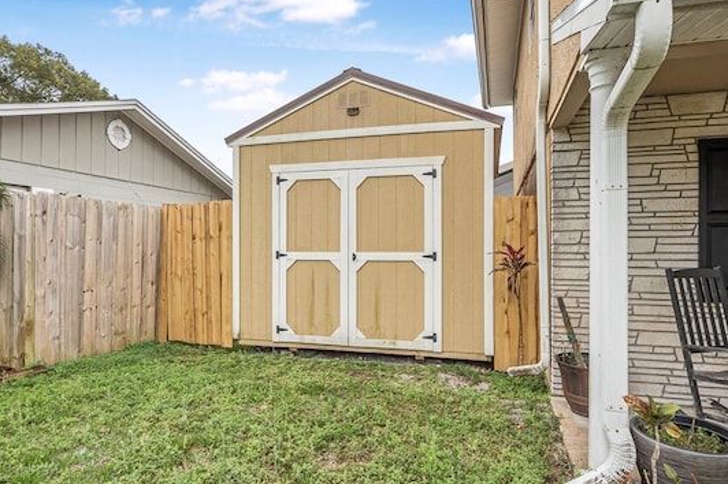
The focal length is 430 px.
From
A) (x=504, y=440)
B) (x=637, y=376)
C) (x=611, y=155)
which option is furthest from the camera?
(x=637, y=376)

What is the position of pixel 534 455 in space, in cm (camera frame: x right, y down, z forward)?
(98, 123, 244)

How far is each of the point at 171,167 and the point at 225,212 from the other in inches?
193

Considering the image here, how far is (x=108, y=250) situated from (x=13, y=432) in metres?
2.58

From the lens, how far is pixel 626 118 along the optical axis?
2.03 meters

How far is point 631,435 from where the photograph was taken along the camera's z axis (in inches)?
80.5

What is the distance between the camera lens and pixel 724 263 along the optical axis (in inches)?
119

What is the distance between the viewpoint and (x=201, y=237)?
545cm

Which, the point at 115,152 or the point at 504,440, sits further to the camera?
the point at 115,152

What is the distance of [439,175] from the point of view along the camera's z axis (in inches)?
180

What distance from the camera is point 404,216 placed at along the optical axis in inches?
185

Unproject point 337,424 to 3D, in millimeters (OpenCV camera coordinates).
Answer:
(-181, 1245, 2898)

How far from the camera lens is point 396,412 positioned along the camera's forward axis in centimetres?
316

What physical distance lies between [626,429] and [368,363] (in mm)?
2851

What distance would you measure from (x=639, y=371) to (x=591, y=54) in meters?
2.33

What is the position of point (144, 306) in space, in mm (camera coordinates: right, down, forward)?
(-2795, 829, 5443)

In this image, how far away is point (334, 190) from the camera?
4935 mm

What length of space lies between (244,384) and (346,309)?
148 centimetres

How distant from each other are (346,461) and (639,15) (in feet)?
8.39

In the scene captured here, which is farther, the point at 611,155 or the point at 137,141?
the point at 137,141

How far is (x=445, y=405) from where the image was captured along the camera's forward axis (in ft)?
10.9

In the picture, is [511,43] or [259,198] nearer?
[259,198]

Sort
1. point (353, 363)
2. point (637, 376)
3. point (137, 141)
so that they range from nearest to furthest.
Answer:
point (637, 376)
point (353, 363)
point (137, 141)
